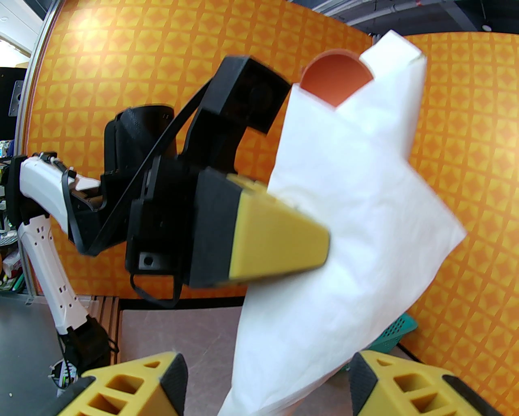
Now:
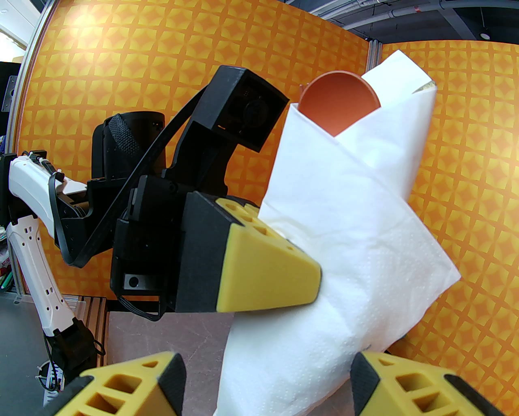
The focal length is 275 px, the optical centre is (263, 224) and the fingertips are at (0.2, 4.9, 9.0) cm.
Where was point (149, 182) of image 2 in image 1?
[162, 163]
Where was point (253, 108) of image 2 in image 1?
[258, 92]
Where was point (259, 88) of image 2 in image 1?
[263, 75]
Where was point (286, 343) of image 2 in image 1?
[299, 307]
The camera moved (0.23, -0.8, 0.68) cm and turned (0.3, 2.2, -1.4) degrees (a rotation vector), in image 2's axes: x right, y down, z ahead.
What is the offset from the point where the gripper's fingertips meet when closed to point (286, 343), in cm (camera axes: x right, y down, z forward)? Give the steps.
Same point in image 1: (299, 307)
Lens distortion: too large to triangulate
Depth ≈ 9.6 cm
Right of the camera ≈ 0.9 cm
Down from the camera ≈ 4.5 cm
Offset = (right, down, depth) - fingertips = (0.9, 4.5, 9.6) - (0.2, 4.9, 9.0) = (0.7, -0.4, 0.6) cm
Between the fingers? maybe
